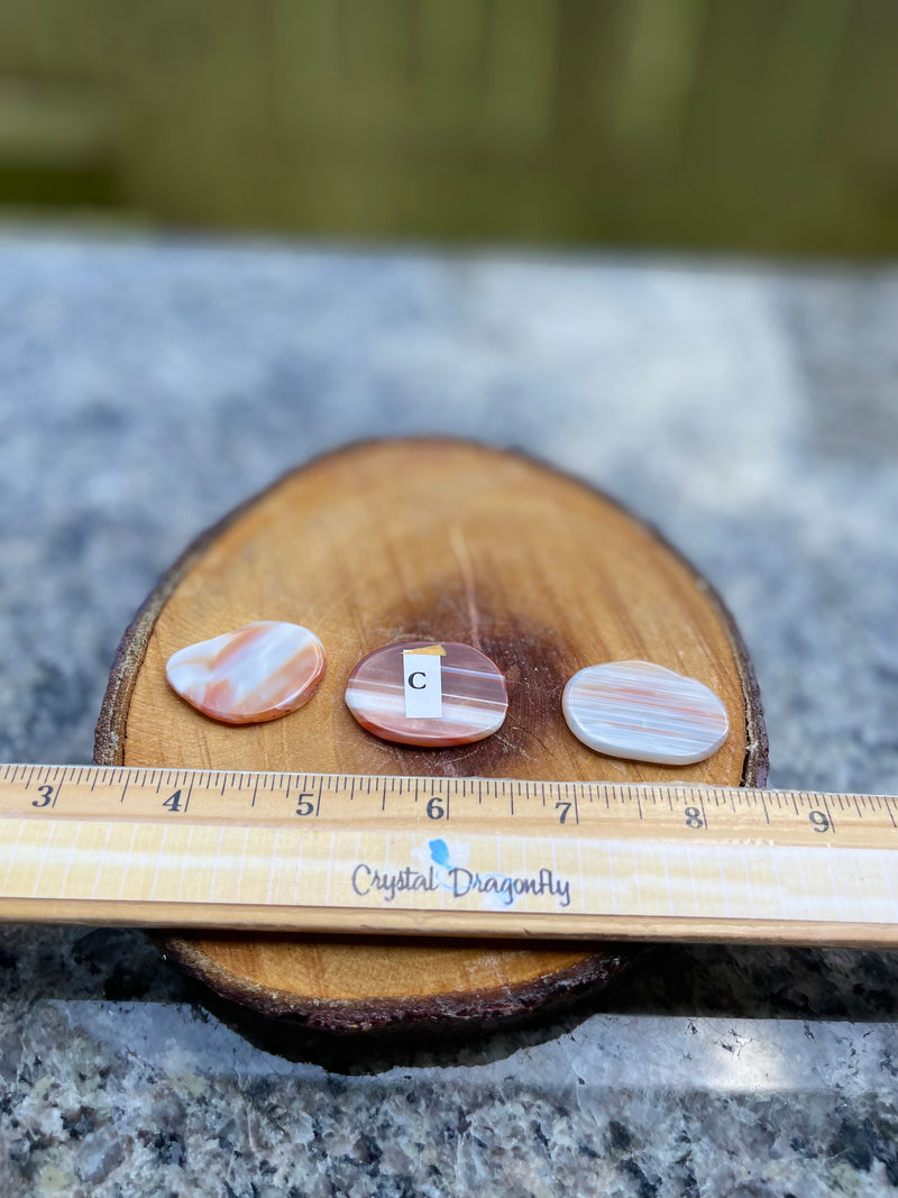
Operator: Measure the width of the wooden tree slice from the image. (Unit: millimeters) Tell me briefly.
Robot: Best guess: 132 mm.
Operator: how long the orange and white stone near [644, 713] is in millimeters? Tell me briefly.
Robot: It measures roughly 34 mm.
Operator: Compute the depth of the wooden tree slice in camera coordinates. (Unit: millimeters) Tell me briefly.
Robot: 271 mm.
